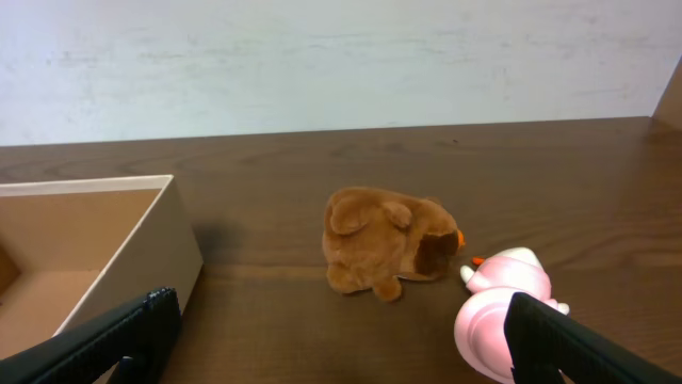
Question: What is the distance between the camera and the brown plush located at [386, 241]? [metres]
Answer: 0.274m.

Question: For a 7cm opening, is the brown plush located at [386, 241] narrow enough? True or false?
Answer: False.

